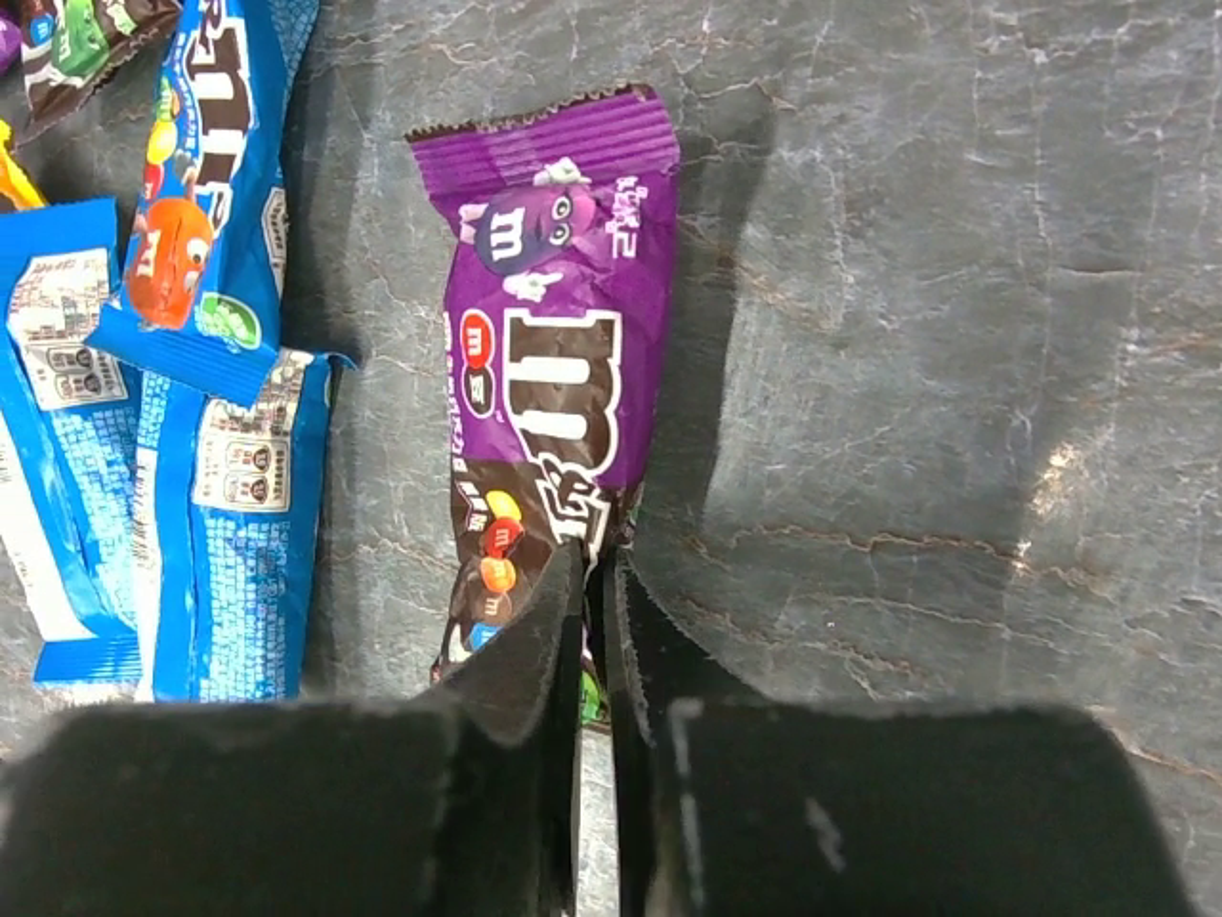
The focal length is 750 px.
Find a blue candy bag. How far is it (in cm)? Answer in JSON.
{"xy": [69, 400], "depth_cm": 19.4}
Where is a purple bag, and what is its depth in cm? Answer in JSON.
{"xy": [558, 199], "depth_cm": 13.4}
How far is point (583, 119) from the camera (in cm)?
12.9
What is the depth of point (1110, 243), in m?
0.116
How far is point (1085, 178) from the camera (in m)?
0.116
